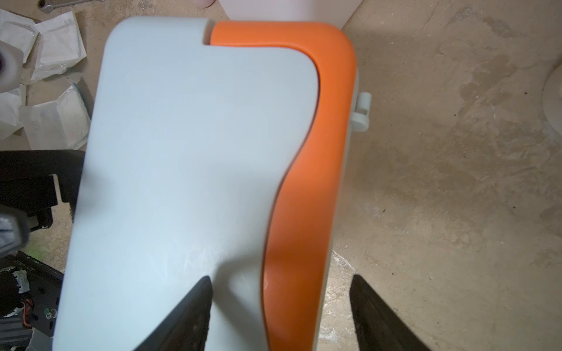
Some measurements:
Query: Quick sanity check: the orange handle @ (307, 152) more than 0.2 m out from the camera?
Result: No
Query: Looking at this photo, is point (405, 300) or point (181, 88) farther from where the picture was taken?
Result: Point (405, 300), I'd say.
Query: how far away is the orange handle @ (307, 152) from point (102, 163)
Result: Roughly 0.117 m.
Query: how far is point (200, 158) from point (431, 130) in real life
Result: 0.248 m or so.
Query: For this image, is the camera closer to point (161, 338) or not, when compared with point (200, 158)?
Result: Yes
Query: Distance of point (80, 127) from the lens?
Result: Depth: 0.316 m.
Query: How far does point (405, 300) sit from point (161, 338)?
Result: Approximately 0.253 m.
